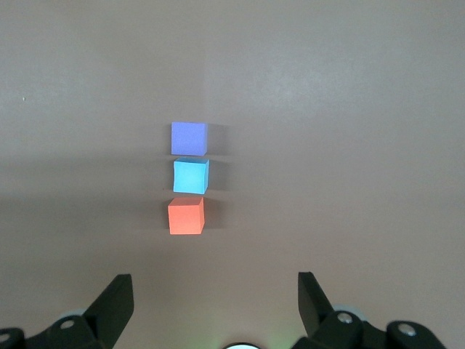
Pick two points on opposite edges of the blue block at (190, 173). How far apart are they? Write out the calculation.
Actual span ≈ 6.4 cm
Opposite edges: (190, 193), (191, 160)
Span in the image = √((191 - 190)² + (193 - 160)²) = 33 px
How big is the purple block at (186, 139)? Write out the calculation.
Actual span ≈ 6.8 cm
Opposite edges: (171, 139), (207, 139)
Span in the image = 207 - 171 = 36 px
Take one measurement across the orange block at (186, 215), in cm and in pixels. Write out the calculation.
Actual span ≈ 7.8 cm
Opposite edges: (185, 197), (187, 234)
Span in the image = √((187 - 185)² + (234 - 197)²) = 37 px
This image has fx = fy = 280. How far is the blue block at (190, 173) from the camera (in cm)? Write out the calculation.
Depth = focal length × actual span / span in the image = 280 × 6.4 / 33 = 54.3 cm
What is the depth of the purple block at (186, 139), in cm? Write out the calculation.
Depth = focal length × actual span / span in the image = 280 × 6.8 / 36 = 52.9 cm
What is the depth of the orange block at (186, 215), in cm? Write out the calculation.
Depth = focal length × actual span / span in the image = 280 × 7.8 / 37 = 59.0 cm
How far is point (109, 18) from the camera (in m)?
0.534
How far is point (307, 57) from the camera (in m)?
0.541
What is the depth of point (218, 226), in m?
0.624
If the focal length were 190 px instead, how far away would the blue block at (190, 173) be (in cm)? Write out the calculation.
Depth = focal length × actual span / span in the image = 190 × 6.4 / 33 = 36.8 cm
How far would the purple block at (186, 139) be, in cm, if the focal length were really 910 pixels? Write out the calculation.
Depth = focal length × actual span / span in the image = 910 × 6.8 / 36 = 171.9 cm
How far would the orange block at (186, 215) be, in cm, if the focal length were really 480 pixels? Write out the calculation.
Depth = focal length × actual span / span in the image = 480 × 7.8 / 37 = 101.2 cm
